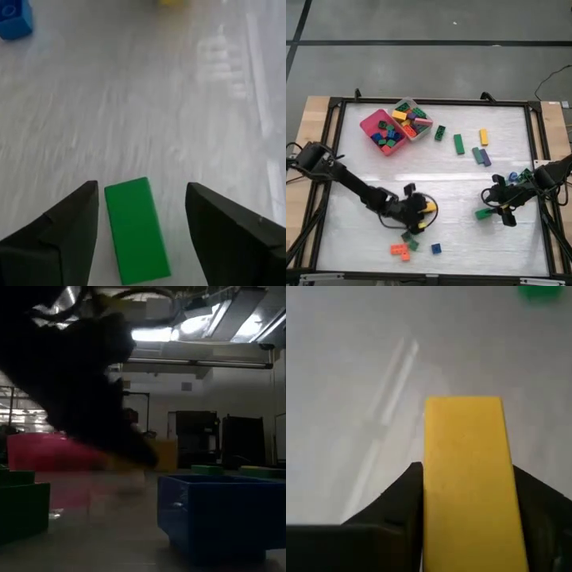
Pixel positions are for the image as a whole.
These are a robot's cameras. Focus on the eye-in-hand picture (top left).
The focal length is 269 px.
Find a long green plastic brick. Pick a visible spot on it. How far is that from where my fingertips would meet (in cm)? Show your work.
Where the fingertips would meet: pixel (143, 194), depth ~ 10.9 cm
Long green plastic brick: pixel (136, 230), depth ~ 16.4 cm
Forward = object depth - fingertip depth = 16.4 - 10.9 = 5.5 cm
Right of the fingertips ~ 0.1 cm
Down from the fingertips ~ 3.1 cm
Distance = sqrt(forward**2 + right**2 + down**2) = sqrt(5.5**2 + 0.1**2 + 3.1**2) = 6.3 cm
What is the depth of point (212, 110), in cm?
19.7
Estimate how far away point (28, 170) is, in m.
0.211
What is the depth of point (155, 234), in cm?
16.1
